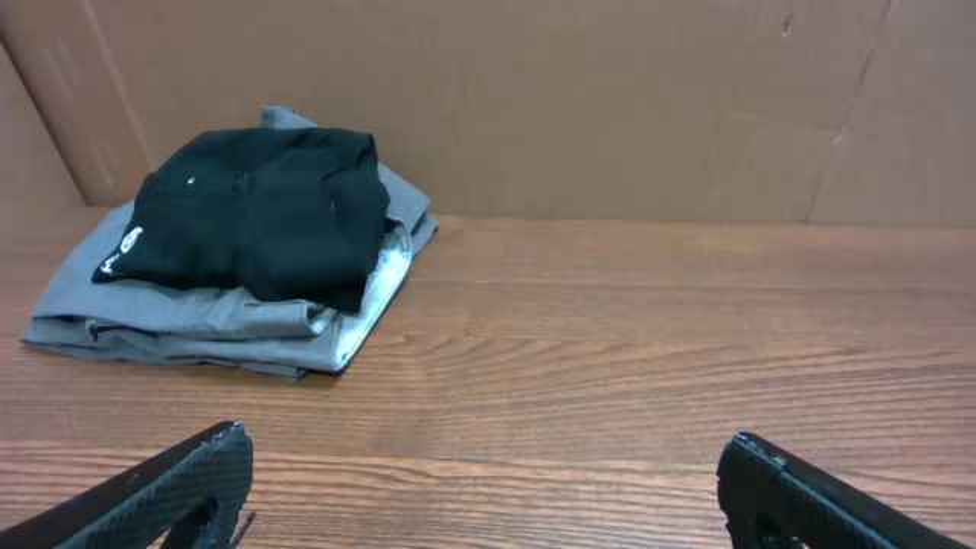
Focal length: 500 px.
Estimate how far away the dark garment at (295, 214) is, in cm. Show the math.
Physical span ≈ 20.4 cm
Edge pixels: (137, 196), (385, 225)
Apparent span = √((385 − 137)² + (225 − 196)²) = 250 px
Distance from the camera = focal length × physical span ÷ apparent span = 500 × 20.4 ÷ 250 = 40.8 cm
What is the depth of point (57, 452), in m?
0.297
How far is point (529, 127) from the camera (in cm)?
55.9
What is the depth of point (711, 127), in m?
0.554
